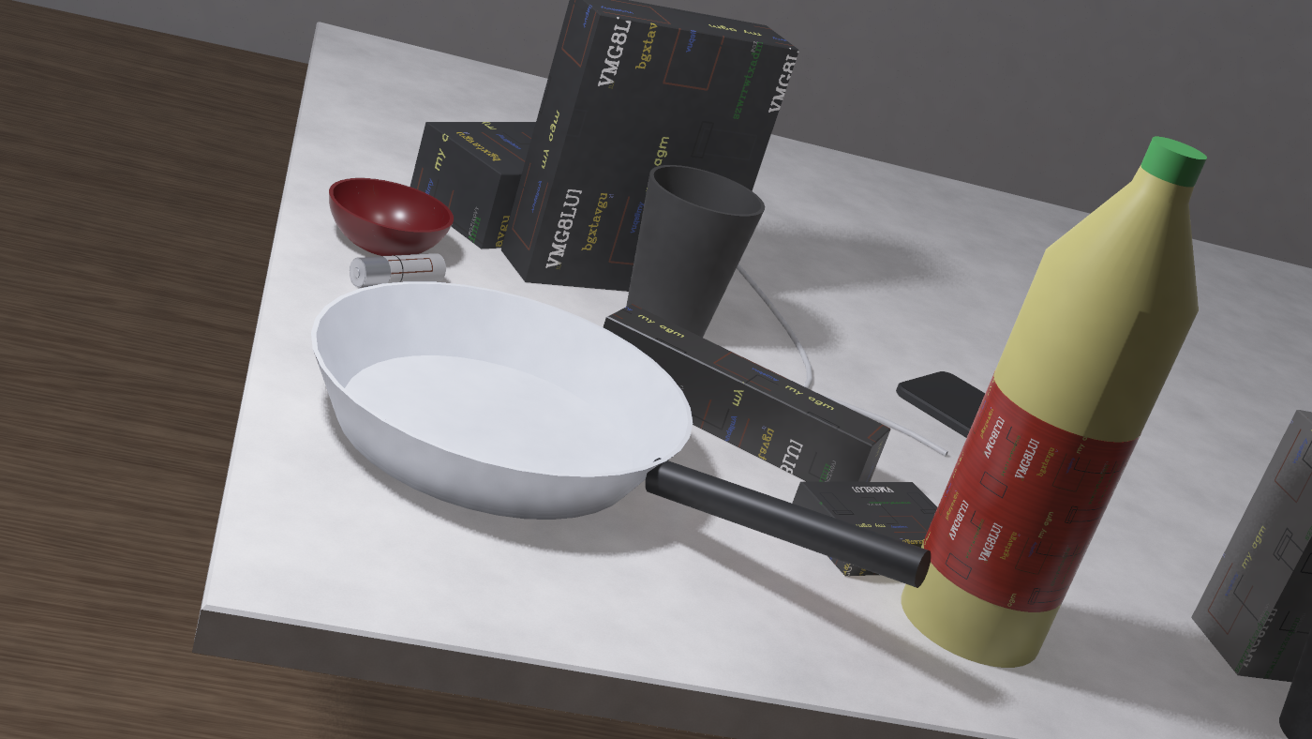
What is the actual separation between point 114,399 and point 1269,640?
1560 millimetres

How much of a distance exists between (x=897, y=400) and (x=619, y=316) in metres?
0.25

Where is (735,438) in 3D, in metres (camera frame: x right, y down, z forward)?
(0.053, 0.046, 1.146)

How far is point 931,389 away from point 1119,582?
0.24m

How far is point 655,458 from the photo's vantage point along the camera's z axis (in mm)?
1048

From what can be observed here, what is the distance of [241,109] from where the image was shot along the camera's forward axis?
10.672 ft

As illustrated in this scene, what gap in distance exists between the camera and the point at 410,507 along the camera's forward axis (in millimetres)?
959

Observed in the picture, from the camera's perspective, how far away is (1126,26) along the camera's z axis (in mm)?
3979

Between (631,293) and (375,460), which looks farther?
(631,293)

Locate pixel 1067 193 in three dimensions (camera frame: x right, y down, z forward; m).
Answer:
(1.009, -0.430, 4.159)

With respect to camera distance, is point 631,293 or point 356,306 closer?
point 356,306

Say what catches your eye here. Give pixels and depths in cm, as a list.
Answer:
- cup (690, 243): 122.6 cm
- battery (396, 269): 120.6 cm

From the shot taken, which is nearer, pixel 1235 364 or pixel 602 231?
pixel 602 231

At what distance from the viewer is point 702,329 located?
127.9 centimetres

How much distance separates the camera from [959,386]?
133.8 cm

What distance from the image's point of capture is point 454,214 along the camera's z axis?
1344mm

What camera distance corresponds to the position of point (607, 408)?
3.685 feet

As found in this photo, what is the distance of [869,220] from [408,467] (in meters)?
0.82
